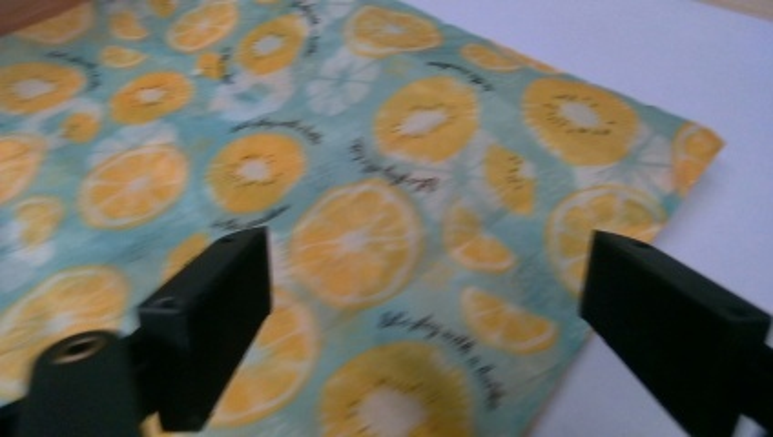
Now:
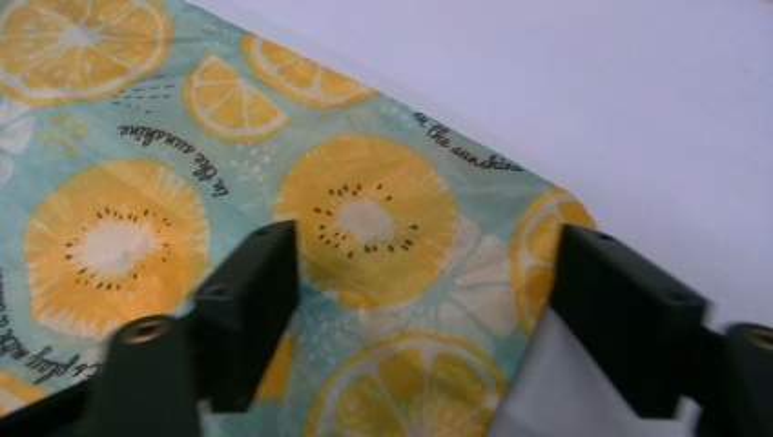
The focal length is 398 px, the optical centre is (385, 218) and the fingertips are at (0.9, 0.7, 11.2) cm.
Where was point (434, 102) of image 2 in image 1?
[607, 79]
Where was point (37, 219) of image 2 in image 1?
[383, 110]
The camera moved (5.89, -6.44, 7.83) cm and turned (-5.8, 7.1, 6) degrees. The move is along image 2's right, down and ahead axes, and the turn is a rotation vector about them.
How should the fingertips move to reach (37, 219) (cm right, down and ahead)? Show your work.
Same point in image 1: (383, 110)
Lens distortion: small
Corrected for the turn = (383, 110) rotated by (5.8, -7.1, -6) degrees = (319, 68)
Shift in x = 319 - 37 = 282 px
Pixels from centre = 319 - 385 = -66 px
Depth = (focal length * move right - pixels from centre * move ahead) / shift = (398 * 5.89 - (-66) * 7.83) / 282 = (2344.22 - (-516.78)) / 282 = 2861 / 282 = 10.1 cm
Right of the camera = (x - centre x) * depth / focal length = (37 - 385) * 10.1 / 398 = -8.8 cm
Down from the camera = (y - centre y) * depth / focal length = (219 - 218) * 10.1 / 398 = 0.0 cm
Offset = (right, down, depth) - fingertips = (-8.8, 0.0, 10.1) - (0.9, 0.7, 11.2) = (-9.7, -0.7, -1.1) cm
Between the fingers? no
